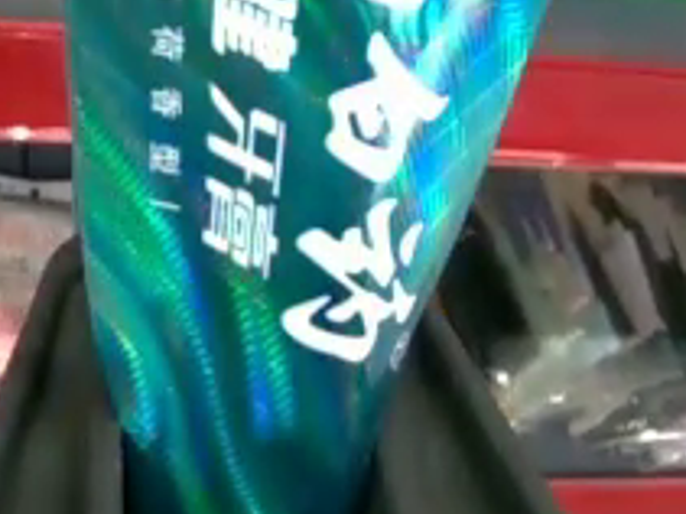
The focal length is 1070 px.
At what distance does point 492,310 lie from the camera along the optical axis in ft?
2.67

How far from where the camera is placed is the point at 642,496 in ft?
2.79

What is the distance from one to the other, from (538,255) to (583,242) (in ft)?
0.17

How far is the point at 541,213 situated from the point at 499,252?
0.07m

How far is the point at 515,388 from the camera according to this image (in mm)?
794

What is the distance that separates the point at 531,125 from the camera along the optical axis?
41.1cm

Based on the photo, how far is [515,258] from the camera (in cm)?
85.4

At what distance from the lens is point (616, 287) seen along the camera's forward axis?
873 millimetres

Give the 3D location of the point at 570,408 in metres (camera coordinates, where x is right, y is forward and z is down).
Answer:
(0.158, 0.817, 0.112)

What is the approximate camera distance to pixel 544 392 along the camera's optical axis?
80.2 cm

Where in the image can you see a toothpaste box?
(316, 99)

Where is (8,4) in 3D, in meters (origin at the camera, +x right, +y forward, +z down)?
(-0.106, 0.323, -0.079)

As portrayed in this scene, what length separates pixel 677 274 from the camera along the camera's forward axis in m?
0.92

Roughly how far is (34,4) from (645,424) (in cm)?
63.7
